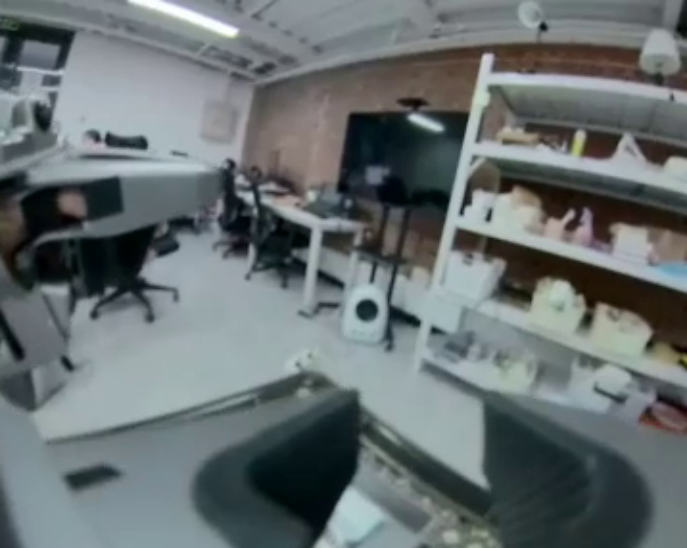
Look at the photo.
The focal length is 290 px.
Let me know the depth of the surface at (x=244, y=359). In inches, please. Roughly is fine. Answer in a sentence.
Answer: The surface at (x=244, y=359) appears at a camera distance of 69 inches.
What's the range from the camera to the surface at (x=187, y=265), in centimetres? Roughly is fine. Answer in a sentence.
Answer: In camera coordinates, the surface at (x=187, y=265) has a depth of 305 centimetres.
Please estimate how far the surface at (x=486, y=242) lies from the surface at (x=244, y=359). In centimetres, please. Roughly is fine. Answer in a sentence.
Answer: A string stretched from the surface at (x=486, y=242) to the surface at (x=244, y=359) would measure 181 centimetres.
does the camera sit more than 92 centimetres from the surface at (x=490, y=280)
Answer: Yes
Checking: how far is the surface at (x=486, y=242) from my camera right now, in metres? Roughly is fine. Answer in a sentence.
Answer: The surface at (x=486, y=242) appears at a camera distance of 1.92 metres.
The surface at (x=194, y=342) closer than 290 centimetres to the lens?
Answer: Yes
